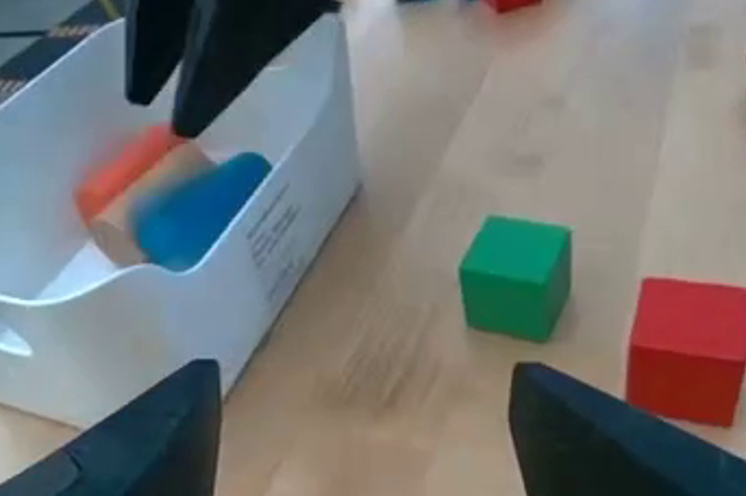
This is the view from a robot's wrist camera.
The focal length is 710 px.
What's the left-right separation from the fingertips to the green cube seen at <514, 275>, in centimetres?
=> 5.9 right
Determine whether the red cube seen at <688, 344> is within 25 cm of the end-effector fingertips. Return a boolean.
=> true
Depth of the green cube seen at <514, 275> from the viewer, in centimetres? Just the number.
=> 23.1
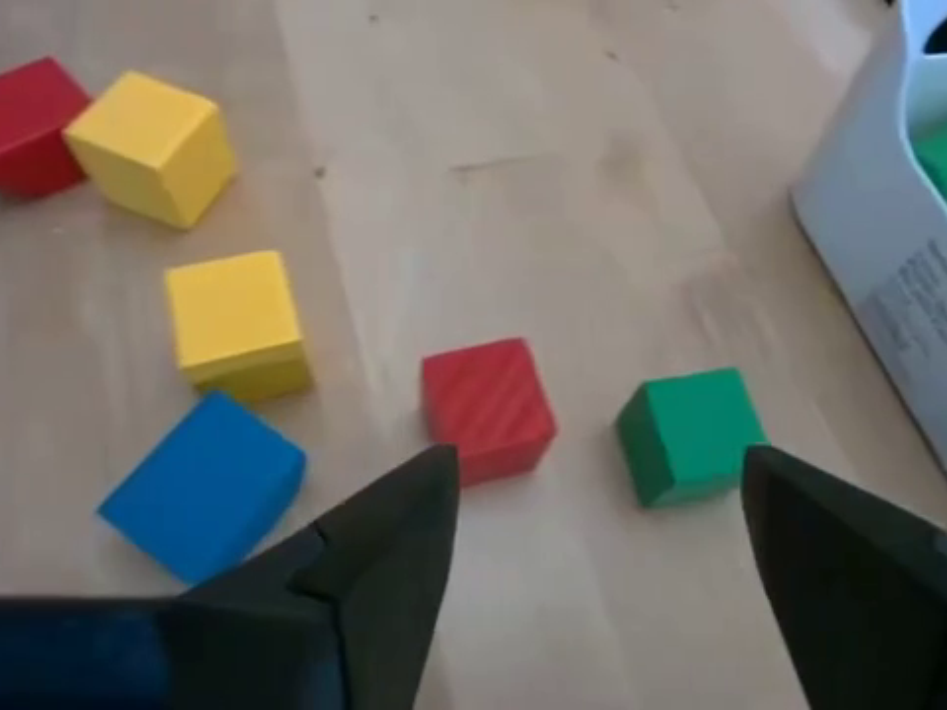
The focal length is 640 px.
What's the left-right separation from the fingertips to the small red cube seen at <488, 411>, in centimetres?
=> 2.3 left
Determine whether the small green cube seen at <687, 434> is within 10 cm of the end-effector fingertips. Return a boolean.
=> true
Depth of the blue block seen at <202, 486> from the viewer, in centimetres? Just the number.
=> 15.2
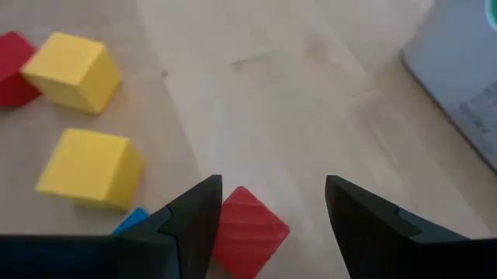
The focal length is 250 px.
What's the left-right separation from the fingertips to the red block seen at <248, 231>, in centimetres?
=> 1.1 left
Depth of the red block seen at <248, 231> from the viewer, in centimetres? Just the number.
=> 10.4
